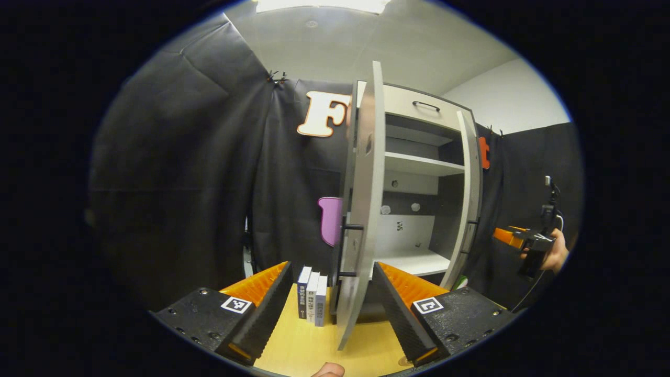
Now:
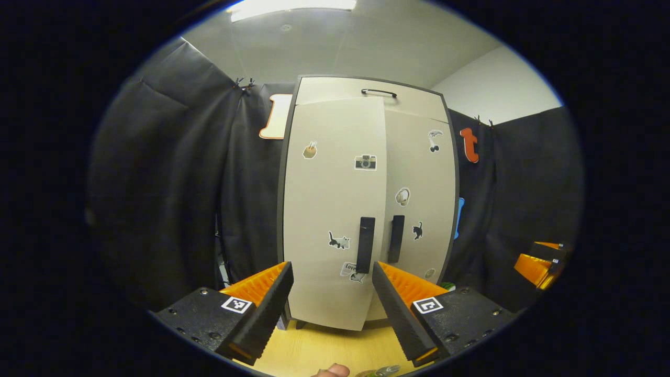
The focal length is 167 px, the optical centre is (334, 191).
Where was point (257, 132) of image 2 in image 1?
[294, 127]
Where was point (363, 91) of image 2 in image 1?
[414, 103]
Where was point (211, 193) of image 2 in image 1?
[245, 188]
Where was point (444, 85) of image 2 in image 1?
[457, 92]
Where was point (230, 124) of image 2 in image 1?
[265, 117]
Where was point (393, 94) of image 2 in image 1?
[437, 108]
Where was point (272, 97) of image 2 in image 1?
[309, 94]
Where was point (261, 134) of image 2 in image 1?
[300, 130]
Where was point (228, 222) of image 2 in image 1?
[260, 218]
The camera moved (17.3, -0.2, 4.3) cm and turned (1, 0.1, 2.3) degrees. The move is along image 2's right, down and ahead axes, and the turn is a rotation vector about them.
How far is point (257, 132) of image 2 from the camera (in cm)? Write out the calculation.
Match in image 1: (294, 127)
Lens distortion: too large to triangulate
Depth ≈ 74.4 cm
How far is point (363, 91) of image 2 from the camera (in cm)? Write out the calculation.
Match in image 1: (414, 103)
Lens distortion: too large to triangulate
Depth ≈ 42.2 cm
